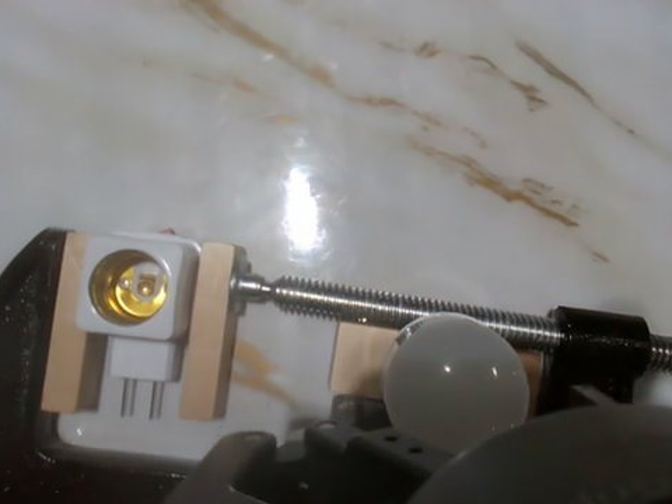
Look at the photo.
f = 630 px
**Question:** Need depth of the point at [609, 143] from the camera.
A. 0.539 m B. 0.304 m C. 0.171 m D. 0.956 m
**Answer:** B.

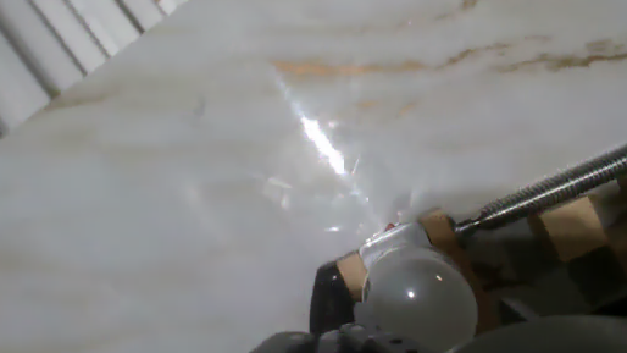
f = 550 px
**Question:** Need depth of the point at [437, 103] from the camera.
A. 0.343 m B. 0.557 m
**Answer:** A.

